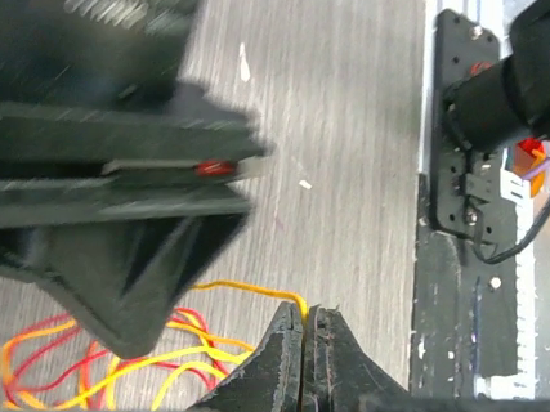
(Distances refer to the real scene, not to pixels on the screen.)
Euclidean point x=108, y=156–point x=527, y=363: 40.9 cm.
range to point x=245, y=304: 33.4 cm.
depth diff point x=527, y=363 - point x=10, y=117: 32.3 cm.
spatial distance point x=245, y=304 to point x=286, y=238: 5.2 cm.
point x=286, y=238 depth estimate: 35.9 cm.
lens-to-point x=70, y=201 distance: 12.4 cm.
